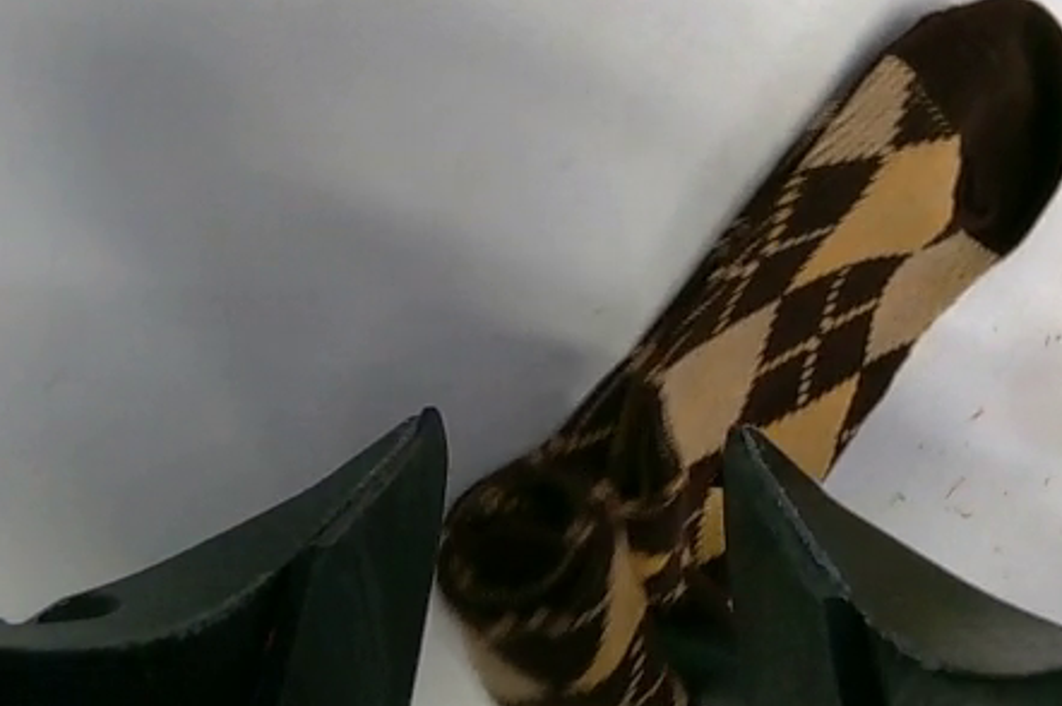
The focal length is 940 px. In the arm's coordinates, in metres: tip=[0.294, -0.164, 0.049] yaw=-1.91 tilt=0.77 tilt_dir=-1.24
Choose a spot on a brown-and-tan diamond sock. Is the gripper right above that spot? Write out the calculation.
Brown-and-tan diamond sock: pixel (926, 169)
Where the gripper would land: (461, 349)
Error right in the image: about 0.106 m
Error up in the image: about 0.024 m
Image right, in the arm's axes = (cos(yaw), sin(yaw)) = (cos(-1.91), sin(-1.91)) = (-0.333, -0.943)
Image up, in the arm's axes = (-sin(yaw), cos(yaw)) = (0.943, -0.333)
Move = error right * image right + error up * image up = 0.106 * (-0.333, -0.943) + 0.024 * (0.943, -0.333) = (-0.013, -0.108) m
Target = tip + move = (0.294, -0.164) + (-0.013, -0.108) = (0.281, -0.272) m
Distance to move = sqrt((-0.013)^2 + (-0.108)^2) = 0.109 m
Lined up (within 0.02 m)? 0.109 >= 0.02, so no
